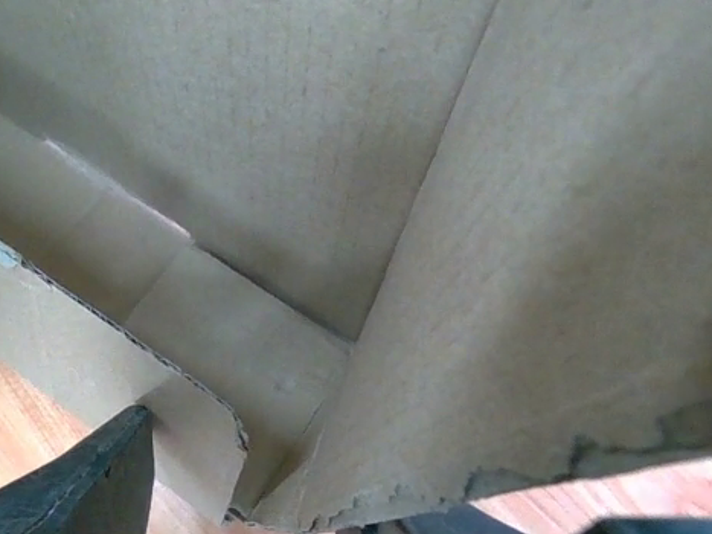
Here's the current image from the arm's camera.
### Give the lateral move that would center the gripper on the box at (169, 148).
0.8 in to the left.

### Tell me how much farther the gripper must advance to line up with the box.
~2.7 in.

